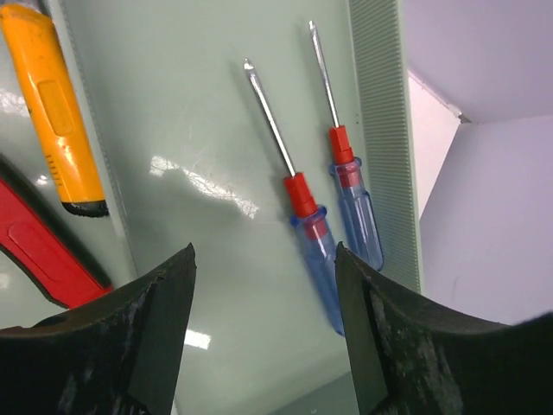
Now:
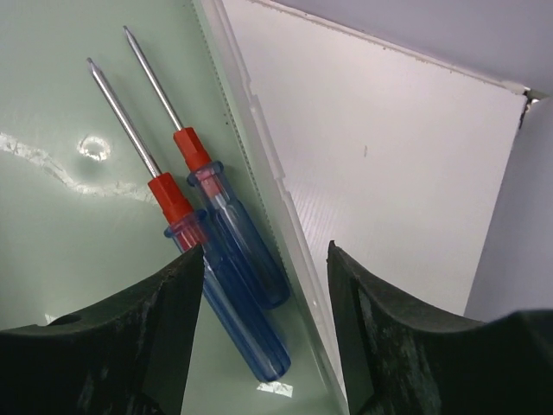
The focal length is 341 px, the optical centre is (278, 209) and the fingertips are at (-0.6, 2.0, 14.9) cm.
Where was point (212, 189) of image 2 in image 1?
[354, 181]
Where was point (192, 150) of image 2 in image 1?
[346, 145]
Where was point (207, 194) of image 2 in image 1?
[350, 184]
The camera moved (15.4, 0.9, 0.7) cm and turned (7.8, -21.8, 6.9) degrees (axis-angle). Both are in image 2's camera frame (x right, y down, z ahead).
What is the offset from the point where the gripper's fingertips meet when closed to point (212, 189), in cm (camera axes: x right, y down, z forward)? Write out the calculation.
Match in image 1: (354, 181)
Lens distortion: small
With the camera's turn undone = (354, 181) rotated by (-7.8, 21.8, -6.9) degrees = (508, 208)
Shift in x = 508 - 212 = 296 px
Pixels from centre = 508 - 278 = 230 px
Depth = (focal length * move right - pixels from centre * move ahead) / shift = (341 * 15.4 - 230 * 0.7) / 296 = (5251.4 - 161) / 296 = 5090.4 / 296 = 17.2 cm
Right of the camera = (x - centre x) * depth / focal length = (212 - 278) * 17.2 / 341 = -3.3 cm
Down from the camera = (y - centre y) * depth / focal length = (189 - 209) * 17.2 / 341 = -1.0 cm
Offset = (right, down, depth) - fingertips = (-3.3, -1.0, 17.2) - (-0.6, 2.0, 14.9) = (-2.7, -3.0, 2.3) cm
Is that point where the fingertips would close? no
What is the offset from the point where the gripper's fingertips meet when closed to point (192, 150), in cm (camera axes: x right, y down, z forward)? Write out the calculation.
Match in image 1: (346, 145)
Lens distortion: small
With the camera's turn undone = (346, 145) rotated by (-7.8, 21.8, -6.9) degrees = (490, 169)
Shift in x = 490 - 192 = 298 px
Pixels from centre = 490 - 278 = 212 px
Depth = (focal length * move right - pixels from centre * move ahead) / shift = (341 * 15.4 - 212 * 0.7) / 298 = (5251.4 - 148.4) / 298 = 5103 / 298 = 17.1 cm
Right of the camera = (x - centre x) * depth / focal length = (192 - 278) * 17.1 / 341 = -4.3 cm
Down from the camera = (y - centre y) * depth / focal length = (150 - 209) * 17.1 / 341 = -3.0 cm
Offset = (right, down, depth) - fingertips = (-4.3, -3.0, 17.1) - (-0.6, 2.0, 14.9) = (-3.7, -5.0, 2.2) cm
Is that point where the fingertips would close? no
